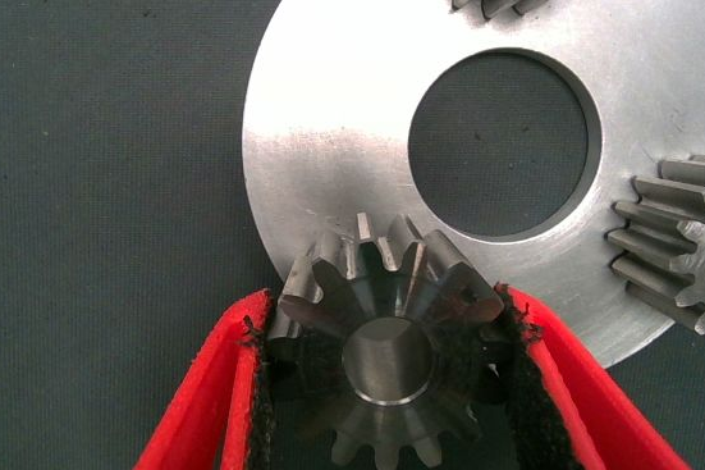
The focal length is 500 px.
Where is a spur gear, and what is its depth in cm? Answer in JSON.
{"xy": [683, 235], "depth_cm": 10.7}
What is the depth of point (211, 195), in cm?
13.6
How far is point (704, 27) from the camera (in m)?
0.123
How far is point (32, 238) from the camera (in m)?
0.139
